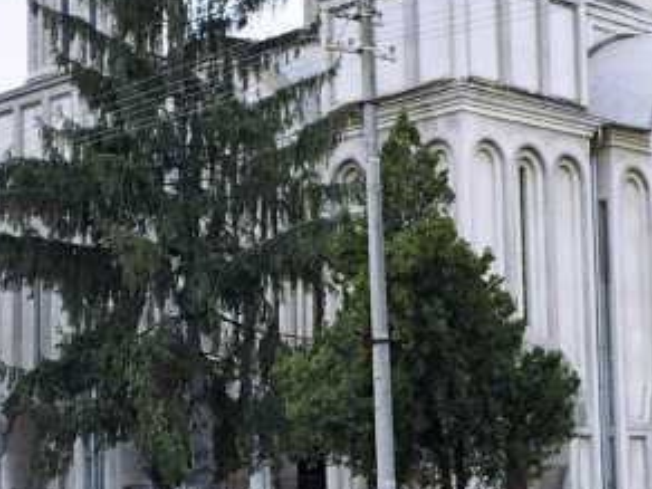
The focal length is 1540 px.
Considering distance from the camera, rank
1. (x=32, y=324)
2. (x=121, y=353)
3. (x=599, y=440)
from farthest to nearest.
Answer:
(x=32, y=324)
(x=599, y=440)
(x=121, y=353)

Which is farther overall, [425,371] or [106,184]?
[106,184]

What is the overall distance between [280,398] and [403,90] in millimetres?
10980

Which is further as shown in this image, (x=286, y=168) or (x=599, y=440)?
(x=599, y=440)

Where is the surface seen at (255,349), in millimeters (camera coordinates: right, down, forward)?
(-1182, 1780, 26171)

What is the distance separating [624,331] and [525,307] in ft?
10.3

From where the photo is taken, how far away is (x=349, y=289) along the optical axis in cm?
2077

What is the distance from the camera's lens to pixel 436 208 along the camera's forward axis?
2063 centimetres

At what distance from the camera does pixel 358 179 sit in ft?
83.3

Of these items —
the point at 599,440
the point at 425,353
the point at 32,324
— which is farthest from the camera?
the point at 32,324

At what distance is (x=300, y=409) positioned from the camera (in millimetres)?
19868

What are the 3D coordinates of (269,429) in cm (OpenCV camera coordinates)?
(-94, 310, 2573)

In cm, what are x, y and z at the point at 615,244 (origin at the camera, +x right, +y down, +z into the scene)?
(683, -1, 3596)

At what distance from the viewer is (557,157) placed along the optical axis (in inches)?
1390

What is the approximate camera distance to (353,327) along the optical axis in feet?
64.1

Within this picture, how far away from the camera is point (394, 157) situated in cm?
2049

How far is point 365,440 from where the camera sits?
1956 cm

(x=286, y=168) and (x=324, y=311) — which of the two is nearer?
(x=286, y=168)

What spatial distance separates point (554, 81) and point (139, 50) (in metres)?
12.8

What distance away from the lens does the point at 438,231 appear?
19.1m

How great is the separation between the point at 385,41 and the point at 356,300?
16.6 metres

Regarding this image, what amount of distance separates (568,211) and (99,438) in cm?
1358

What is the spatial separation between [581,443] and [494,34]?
9.41 meters
